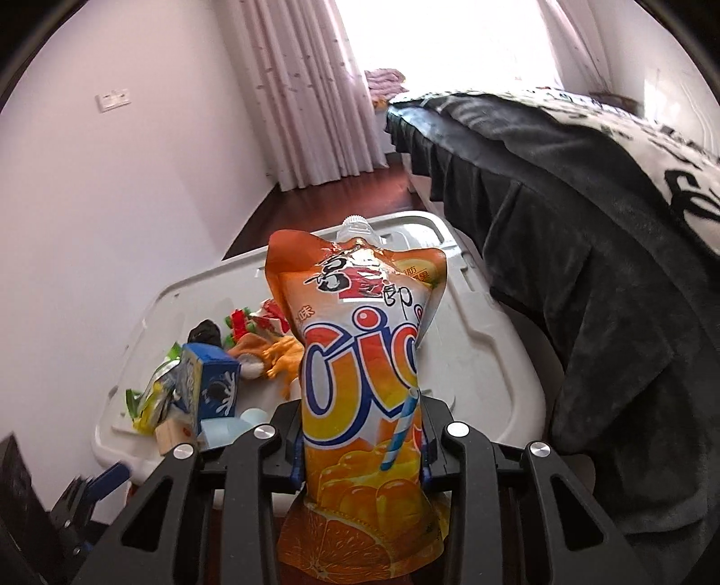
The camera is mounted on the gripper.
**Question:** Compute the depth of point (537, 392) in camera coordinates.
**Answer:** 8.0 inches

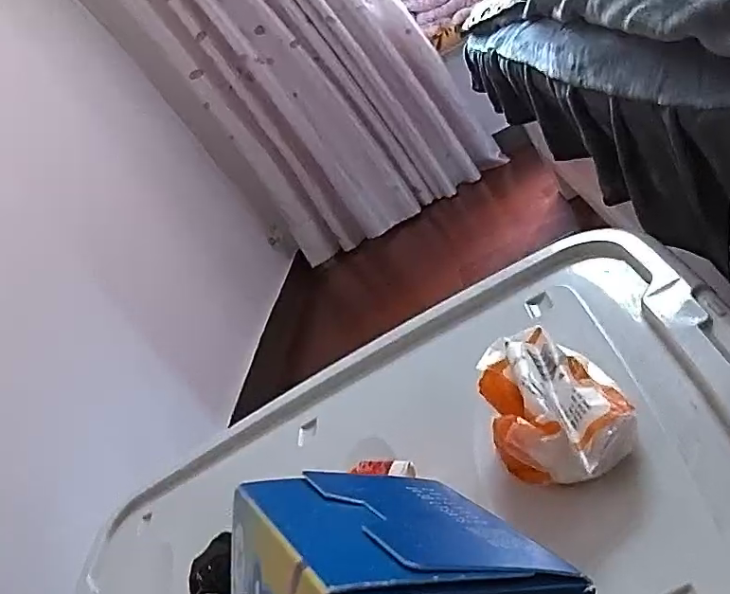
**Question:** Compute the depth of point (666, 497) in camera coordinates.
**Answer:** 9.5 inches

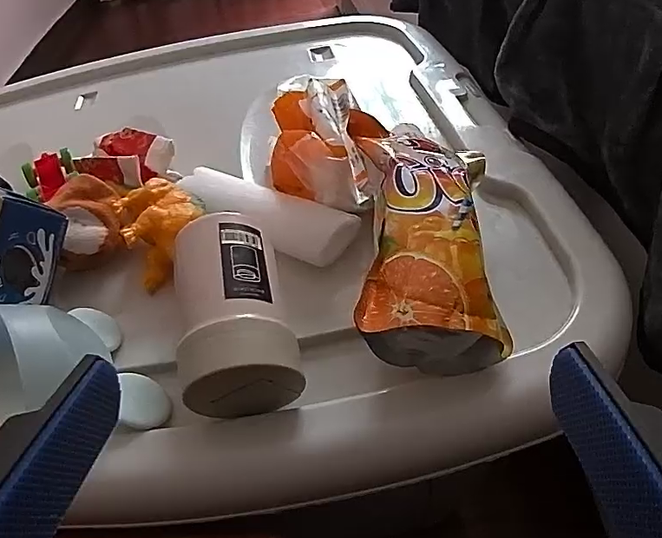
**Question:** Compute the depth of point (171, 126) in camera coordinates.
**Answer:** 15.8 inches

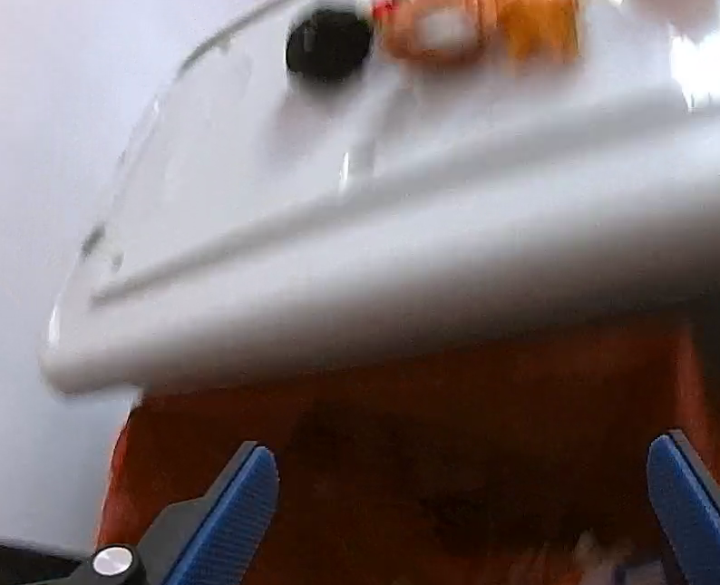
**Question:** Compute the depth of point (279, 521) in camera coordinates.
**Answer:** 16.4 inches

